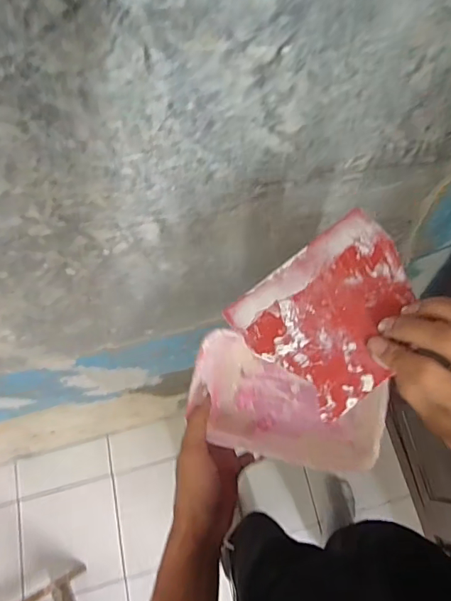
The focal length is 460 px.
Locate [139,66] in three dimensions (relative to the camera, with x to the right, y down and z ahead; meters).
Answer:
(-0.056, -0.157, 0.316)

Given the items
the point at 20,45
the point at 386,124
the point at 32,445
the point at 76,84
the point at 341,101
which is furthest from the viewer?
the point at 32,445

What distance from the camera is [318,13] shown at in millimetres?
301

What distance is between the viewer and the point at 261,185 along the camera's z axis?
1.520 ft

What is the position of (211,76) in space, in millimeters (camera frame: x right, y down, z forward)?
(-9, -162, 333)

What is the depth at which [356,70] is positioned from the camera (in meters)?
0.350

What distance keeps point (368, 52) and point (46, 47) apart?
22.4 centimetres

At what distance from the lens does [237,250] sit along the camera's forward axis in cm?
58.3

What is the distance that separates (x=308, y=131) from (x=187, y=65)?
13.4 centimetres

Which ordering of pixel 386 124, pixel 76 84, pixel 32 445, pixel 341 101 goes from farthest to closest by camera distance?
pixel 32 445, pixel 386 124, pixel 341 101, pixel 76 84

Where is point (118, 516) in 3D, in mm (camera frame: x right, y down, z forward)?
(-328, 686, 1527)

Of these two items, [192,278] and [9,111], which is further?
[192,278]

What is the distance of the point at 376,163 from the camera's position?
47.1 centimetres

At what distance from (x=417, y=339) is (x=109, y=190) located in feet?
0.970

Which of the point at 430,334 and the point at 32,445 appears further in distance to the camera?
the point at 32,445

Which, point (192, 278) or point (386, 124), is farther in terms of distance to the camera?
point (192, 278)

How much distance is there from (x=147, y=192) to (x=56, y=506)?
4.717ft

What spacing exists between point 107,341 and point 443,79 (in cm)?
60.7

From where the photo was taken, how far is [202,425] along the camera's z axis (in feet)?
1.448

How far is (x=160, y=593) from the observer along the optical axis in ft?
1.383

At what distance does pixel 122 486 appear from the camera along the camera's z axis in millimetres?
1556

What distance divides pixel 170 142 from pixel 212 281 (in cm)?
28.5

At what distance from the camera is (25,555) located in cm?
153.8
